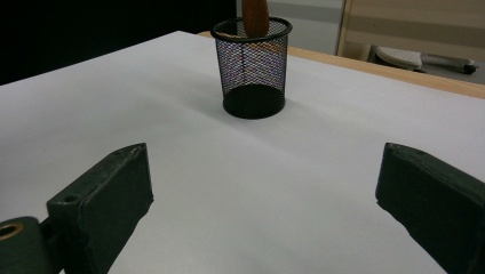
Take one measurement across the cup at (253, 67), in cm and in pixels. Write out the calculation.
Actual size ≈ 7.8 cm
Edges: (219, 69), (286, 67)
Size in pixels = √((286 - 219)² + (69 - 67)²) = 67 px
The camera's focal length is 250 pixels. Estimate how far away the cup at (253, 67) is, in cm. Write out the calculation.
Distance = focal length × actual size / size in pixels = 250 × 7.8 / 67 = 29.1 cm
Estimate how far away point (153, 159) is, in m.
0.256
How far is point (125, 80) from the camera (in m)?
0.416
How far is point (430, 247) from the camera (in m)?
0.071
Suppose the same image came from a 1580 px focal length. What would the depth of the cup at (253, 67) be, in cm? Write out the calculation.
Distance = focal length × actual size / size in pixels = 1580 × 7.8 / 67 = 183.9 cm
